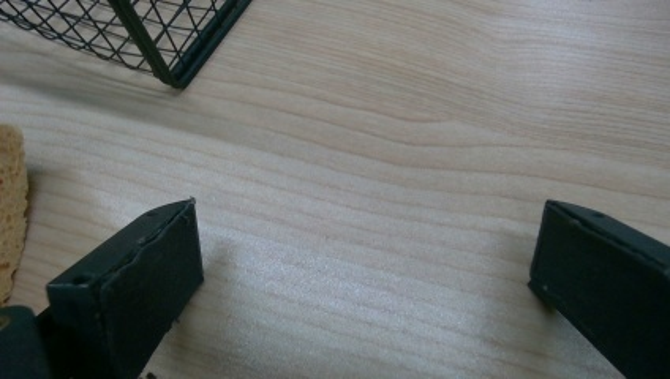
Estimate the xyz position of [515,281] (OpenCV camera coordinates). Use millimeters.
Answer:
(51, 26, 95)

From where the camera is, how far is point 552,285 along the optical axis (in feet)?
0.25

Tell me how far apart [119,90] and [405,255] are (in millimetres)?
120

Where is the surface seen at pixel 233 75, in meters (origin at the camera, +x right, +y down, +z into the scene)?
(-0.039, -0.044, 0.132)

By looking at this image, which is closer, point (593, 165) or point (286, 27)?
point (593, 165)

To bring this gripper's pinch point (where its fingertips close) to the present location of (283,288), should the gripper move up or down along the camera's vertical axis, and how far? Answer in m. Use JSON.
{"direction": "down", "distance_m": 0.021}

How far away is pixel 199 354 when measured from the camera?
0.09m

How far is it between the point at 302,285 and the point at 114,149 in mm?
81

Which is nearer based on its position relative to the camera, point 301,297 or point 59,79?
point 301,297

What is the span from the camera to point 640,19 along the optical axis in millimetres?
142

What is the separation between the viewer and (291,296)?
9.5 centimetres

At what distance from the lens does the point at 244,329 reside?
9.1 centimetres

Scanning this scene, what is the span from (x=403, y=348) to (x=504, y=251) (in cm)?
4.0

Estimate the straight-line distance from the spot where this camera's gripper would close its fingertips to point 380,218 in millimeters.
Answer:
10

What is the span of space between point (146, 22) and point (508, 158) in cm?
15.4

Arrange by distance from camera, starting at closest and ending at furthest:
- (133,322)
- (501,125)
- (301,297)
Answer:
(133,322) → (301,297) → (501,125)

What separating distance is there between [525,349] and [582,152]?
0.225 feet

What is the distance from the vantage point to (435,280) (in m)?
0.10

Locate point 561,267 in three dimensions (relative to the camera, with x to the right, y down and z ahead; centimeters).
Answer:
(4.9, 1.7, 7.4)

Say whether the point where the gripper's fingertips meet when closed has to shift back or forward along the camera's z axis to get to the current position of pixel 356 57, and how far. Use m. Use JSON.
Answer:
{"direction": "forward", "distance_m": 0.022}

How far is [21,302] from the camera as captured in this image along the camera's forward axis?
9.5 centimetres

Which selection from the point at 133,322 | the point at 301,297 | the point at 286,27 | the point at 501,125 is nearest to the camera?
the point at 133,322

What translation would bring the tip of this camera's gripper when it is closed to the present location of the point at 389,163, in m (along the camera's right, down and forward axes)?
(0.009, -0.015, 0.001)

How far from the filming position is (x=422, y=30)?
14.1 cm

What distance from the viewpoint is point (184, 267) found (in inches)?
3.03

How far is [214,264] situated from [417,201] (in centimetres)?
6.4

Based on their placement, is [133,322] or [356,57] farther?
[356,57]
